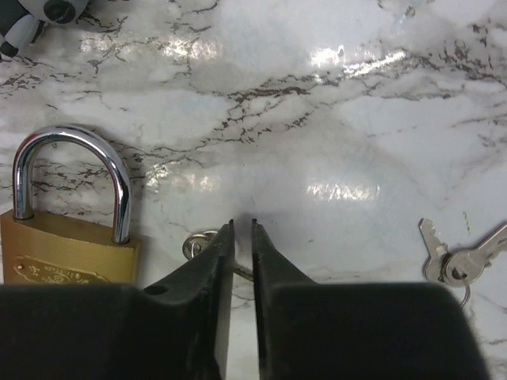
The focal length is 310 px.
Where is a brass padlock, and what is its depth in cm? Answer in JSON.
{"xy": [50, 248], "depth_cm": 14.6}
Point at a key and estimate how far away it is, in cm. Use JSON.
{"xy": [465, 264], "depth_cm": 15.4}
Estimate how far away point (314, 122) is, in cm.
13.6
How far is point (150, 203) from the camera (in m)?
0.15
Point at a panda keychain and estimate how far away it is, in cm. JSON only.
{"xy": [21, 16], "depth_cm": 11.2}
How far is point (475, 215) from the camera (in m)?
0.15
